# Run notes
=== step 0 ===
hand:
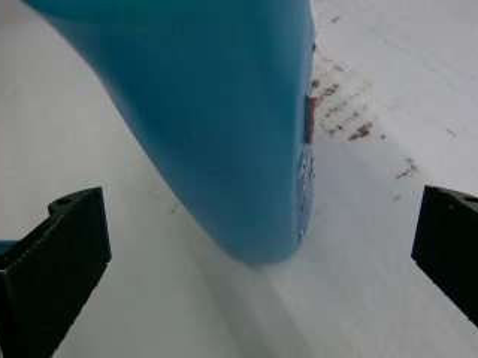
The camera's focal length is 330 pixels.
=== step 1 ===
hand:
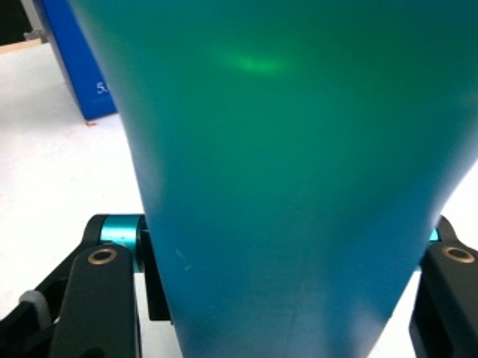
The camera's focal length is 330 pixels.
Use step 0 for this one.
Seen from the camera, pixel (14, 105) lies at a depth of twenty-five centimetres.
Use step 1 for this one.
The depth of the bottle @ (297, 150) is four centimetres.
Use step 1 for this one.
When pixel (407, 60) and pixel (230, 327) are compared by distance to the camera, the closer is pixel (407, 60).
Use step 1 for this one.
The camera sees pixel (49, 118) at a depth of thirty-one centimetres.
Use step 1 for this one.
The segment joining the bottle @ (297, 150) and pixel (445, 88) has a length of two centimetres.
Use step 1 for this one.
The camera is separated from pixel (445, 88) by four centimetres.
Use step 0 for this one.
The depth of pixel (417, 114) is nineteen centimetres.
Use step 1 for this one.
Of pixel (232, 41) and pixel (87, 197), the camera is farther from pixel (87, 197).
